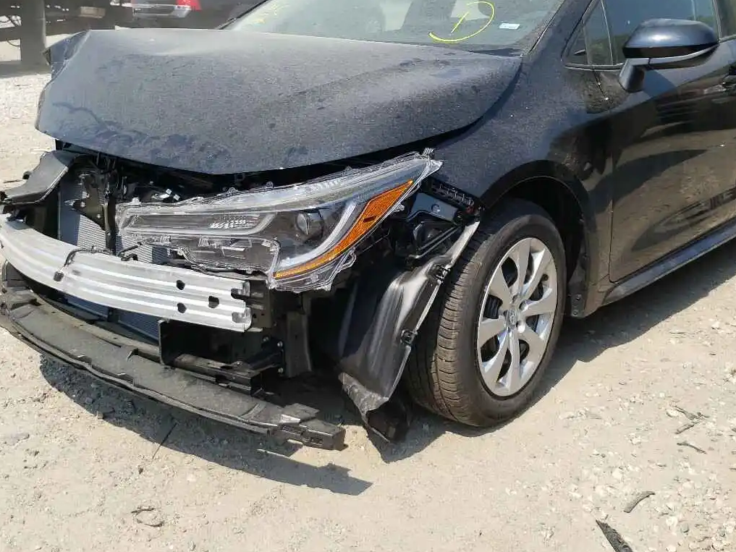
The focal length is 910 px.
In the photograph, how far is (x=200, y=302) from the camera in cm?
251

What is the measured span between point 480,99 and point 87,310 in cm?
152

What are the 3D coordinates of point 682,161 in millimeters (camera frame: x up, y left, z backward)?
(472, -1290, -3733)

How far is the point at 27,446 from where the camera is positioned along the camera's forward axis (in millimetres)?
3102

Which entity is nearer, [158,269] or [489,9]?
[158,269]

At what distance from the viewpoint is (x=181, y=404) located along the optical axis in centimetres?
264

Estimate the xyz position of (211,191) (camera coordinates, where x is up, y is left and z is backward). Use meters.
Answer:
(0.26, 0.47, -2.72)

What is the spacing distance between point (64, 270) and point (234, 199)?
2.21 feet

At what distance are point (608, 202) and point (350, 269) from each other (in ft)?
4.04

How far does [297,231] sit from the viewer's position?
250 cm

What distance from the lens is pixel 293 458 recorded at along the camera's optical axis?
303 cm

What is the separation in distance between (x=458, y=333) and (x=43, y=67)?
11623 millimetres

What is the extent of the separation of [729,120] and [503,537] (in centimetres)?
231

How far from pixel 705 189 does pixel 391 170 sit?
1.97 metres

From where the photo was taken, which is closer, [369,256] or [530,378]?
[369,256]

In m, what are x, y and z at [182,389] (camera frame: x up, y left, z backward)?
(-0.33, 0.55, -2.70)

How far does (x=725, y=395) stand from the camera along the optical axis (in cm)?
343

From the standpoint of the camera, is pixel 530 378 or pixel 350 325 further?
pixel 530 378

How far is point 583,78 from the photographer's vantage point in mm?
3214

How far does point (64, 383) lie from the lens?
3.51 m

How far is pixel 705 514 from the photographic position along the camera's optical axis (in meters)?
2.75
